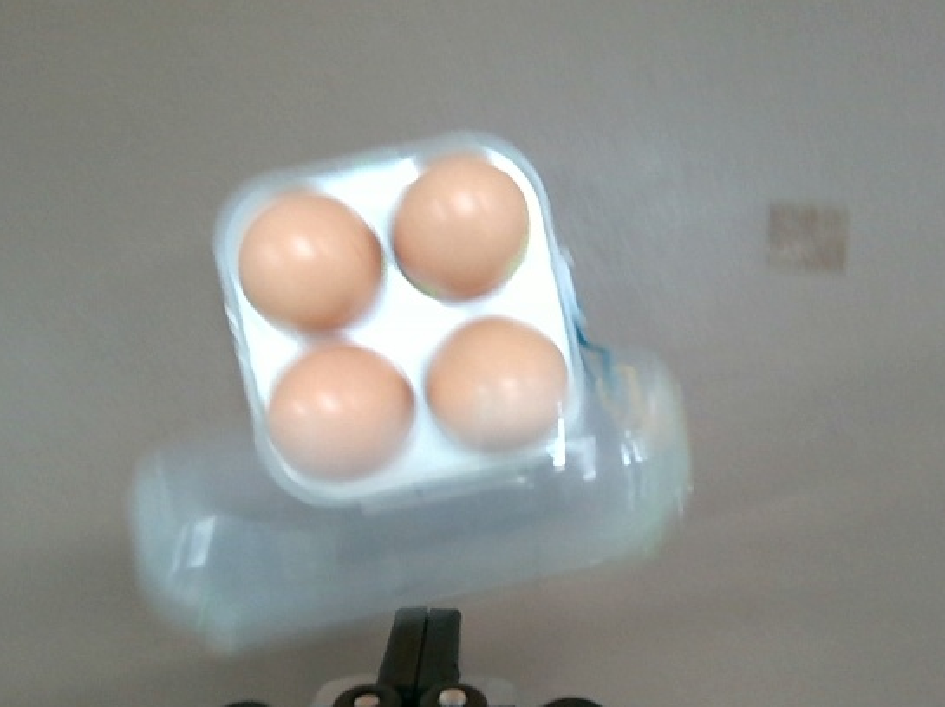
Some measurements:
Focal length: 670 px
Q1. Hey, how wide's the egg located at (312, 257)? Give it in centimeters.
A1. Side to side, the width of the egg located at (312, 257) is about 4.3 centimetres.

